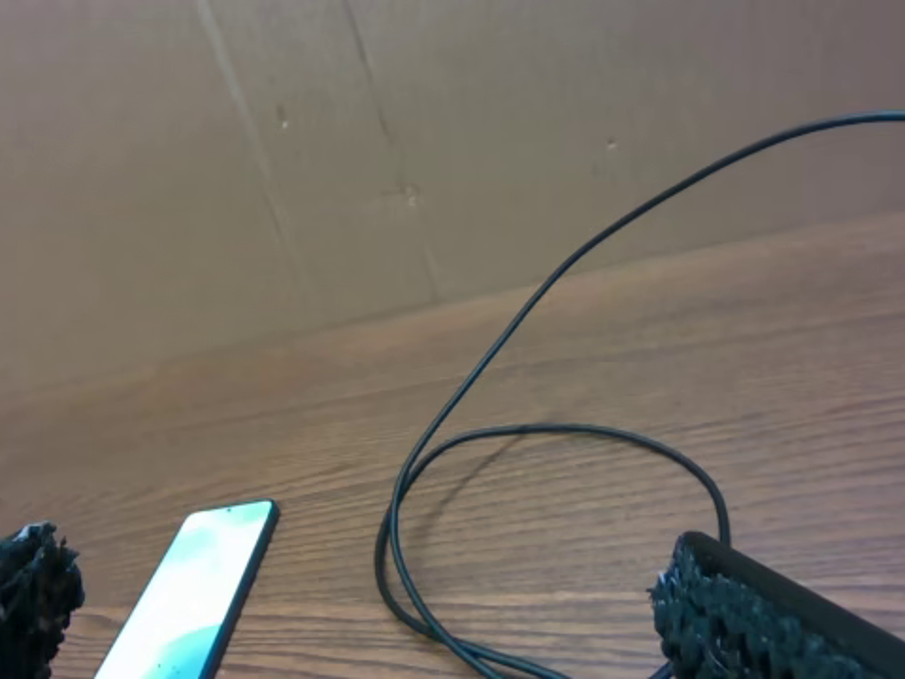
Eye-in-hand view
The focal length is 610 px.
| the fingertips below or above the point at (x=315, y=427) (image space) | below |
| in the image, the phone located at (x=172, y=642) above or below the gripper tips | below |
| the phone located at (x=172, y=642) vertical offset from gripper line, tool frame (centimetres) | down 22.5 |
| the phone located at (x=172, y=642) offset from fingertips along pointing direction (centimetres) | 16.6 |
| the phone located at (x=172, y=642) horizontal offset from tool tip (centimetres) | left 11.4 |
